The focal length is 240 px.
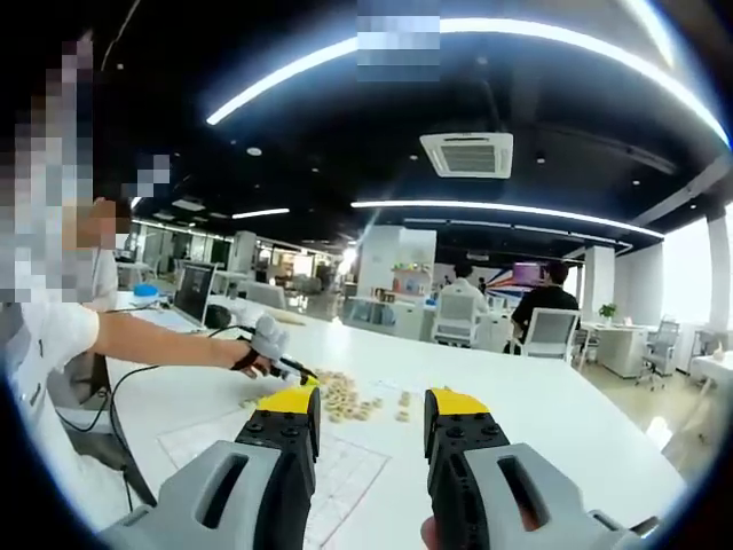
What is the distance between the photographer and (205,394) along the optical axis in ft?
1.21

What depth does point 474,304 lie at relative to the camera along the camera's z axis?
2.79 meters

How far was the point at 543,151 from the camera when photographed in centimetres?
216.2

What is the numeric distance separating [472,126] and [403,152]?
104.5cm

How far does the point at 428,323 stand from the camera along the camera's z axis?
3757mm

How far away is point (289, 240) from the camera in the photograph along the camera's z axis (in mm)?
4972

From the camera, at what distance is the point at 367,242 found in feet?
16.30

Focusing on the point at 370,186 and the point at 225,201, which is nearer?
the point at 370,186

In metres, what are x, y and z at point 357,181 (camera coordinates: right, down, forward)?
(-0.227, -1.652, 3.812)

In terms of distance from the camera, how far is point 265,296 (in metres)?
1.70

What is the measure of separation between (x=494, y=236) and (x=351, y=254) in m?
3.44

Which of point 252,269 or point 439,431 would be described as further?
point 252,269

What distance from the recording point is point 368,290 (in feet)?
15.92

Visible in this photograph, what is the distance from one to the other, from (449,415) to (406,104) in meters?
2.76

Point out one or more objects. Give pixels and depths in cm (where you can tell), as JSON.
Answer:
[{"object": "cable", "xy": [111, 405]}, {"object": "chessboard", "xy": [326, 468], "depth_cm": 26.4}]

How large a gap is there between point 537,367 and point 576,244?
618.1cm

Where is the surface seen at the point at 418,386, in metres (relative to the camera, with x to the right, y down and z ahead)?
(0.131, 0.296, 0.611)
